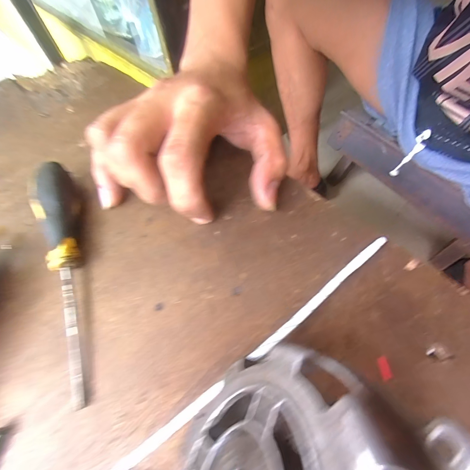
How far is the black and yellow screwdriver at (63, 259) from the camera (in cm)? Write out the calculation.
Opposite edges: (36, 170), (86, 406)
Real size across the view ≈ 13.2 cm
Apparent size = √((86 − 36)² + (406 − 170)²) = 241 px
Focal length ≈ 240 px
Depth = focal length × real size ÷ apparent size = 240 × 13.2 ÷ 241 = 13.1 cm
